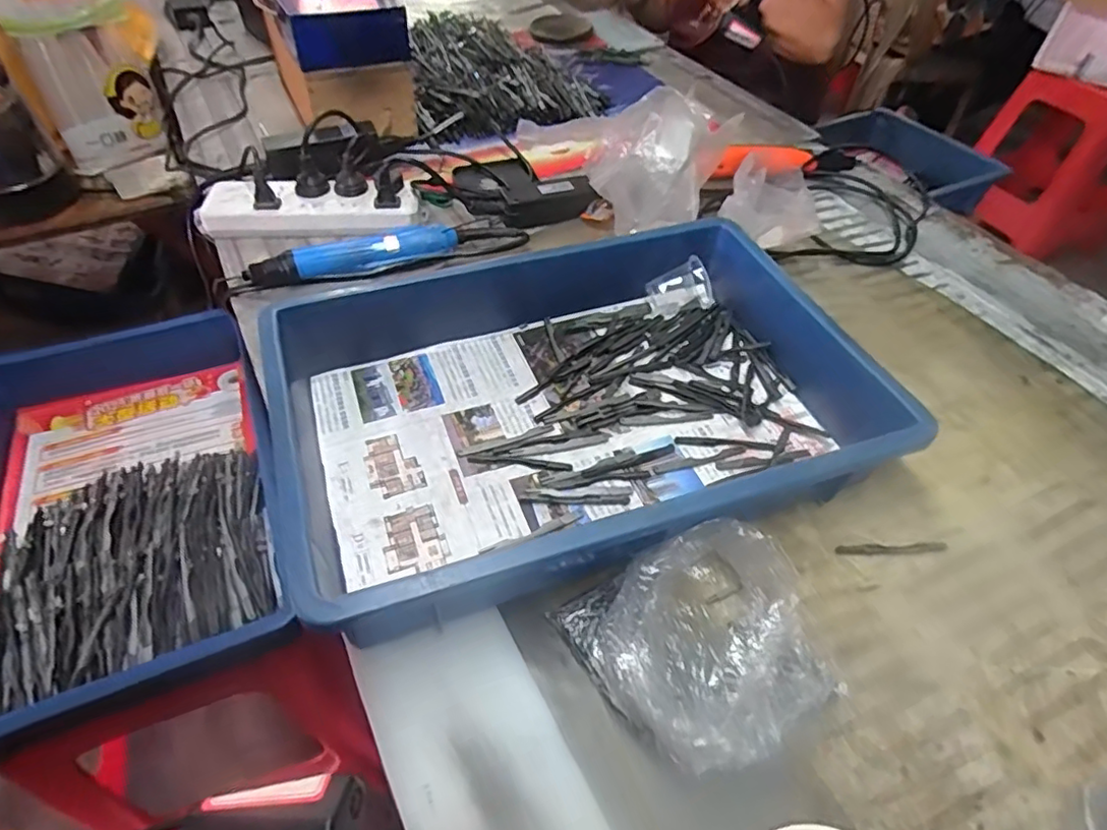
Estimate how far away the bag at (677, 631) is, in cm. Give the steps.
Opposite edges: (641, 554), (772, 754)
True size ≈ 14.5 cm
Apparent size = √((772 - 641)² + (754 - 554)²) = 239 px
Focal length ≈ 610 px
Depth = focal length · true size / apparent size = 610 · 14.5 / 239 = 37.0 cm
